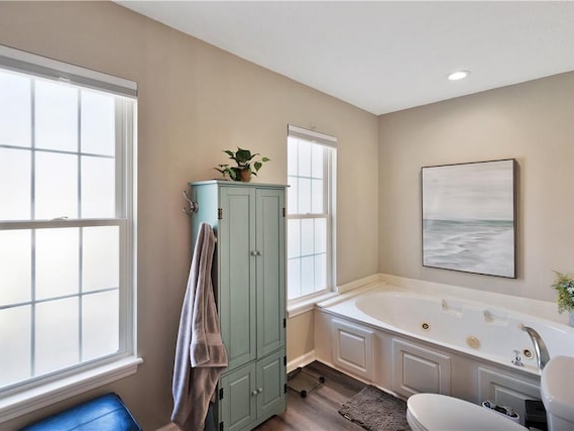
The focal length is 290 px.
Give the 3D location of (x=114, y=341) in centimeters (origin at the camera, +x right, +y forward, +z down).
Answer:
(-96, 157, 70)

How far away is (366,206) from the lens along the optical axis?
3.36 m

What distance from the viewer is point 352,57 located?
82.2 inches

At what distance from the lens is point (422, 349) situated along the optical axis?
6.87ft

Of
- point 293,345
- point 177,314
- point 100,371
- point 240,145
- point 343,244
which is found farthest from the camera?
point 343,244

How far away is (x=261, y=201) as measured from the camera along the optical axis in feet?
6.05

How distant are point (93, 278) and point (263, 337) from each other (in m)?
1.06

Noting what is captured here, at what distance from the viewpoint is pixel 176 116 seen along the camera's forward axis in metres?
1.73

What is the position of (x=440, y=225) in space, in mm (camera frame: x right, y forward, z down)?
(1570, 3019, 103)

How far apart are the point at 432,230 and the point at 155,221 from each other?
2.69 meters

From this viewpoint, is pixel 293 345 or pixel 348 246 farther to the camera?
pixel 348 246

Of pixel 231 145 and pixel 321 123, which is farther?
pixel 321 123

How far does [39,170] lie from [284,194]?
1.34 m

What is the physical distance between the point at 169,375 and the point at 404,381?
1.66 metres

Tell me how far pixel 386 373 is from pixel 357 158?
6.80ft

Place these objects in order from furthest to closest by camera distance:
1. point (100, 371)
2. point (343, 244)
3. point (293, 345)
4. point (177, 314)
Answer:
point (343, 244), point (293, 345), point (177, 314), point (100, 371)

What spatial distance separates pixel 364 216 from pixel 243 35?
222 cm

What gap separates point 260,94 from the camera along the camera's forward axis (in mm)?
2232

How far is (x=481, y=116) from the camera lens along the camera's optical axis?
2.78 metres

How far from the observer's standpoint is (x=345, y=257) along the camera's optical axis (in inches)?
121

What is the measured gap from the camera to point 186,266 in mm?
1773

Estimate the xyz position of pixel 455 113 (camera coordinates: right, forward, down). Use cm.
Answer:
(167, 293, -101)

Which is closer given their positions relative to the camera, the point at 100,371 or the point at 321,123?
the point at 100,371
